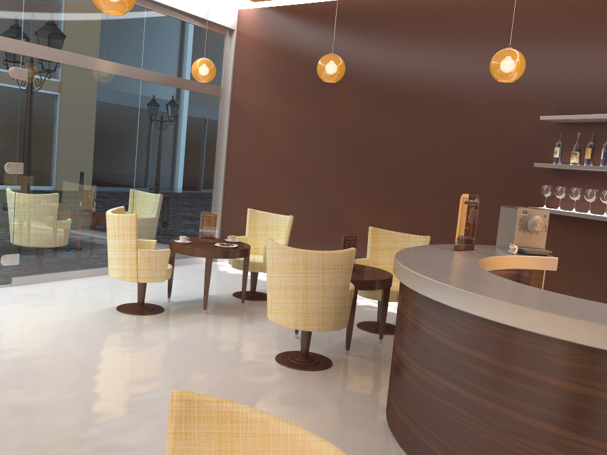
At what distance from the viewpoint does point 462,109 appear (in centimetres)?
678

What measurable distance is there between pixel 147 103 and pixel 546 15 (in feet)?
15.8

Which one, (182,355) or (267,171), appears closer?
(182,355)

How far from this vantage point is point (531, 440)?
2645 mm

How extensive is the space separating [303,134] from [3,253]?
159 inches

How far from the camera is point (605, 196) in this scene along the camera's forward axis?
5.21m

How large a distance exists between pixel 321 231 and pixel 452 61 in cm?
275

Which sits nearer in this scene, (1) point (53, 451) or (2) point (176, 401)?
(2) point (176, 401)

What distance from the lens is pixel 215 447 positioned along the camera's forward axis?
5.00 feet

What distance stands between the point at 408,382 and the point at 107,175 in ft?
17.3

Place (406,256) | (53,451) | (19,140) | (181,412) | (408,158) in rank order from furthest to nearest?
(408,158) > (19,140) > (406,256) > (53,451) > (181,412)

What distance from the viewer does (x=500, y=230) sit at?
4.81 meters

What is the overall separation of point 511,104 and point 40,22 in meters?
5.09

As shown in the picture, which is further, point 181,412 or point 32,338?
point 32,338

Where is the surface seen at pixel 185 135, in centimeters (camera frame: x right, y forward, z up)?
(-166, 841, 130)

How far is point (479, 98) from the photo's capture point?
6612mm

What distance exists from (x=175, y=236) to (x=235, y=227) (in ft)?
3.15

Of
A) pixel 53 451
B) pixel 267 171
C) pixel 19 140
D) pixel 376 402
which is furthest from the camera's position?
pixel 267 171

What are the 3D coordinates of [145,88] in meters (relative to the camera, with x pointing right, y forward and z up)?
(-2.04, 7.70, 1.80)

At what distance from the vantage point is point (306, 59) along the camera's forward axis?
26.9 ft

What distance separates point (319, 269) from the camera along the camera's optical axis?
4538 millimetres

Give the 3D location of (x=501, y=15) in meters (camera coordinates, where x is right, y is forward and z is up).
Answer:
(2.10, 6.41, 2.25)

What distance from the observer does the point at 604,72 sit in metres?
5.47
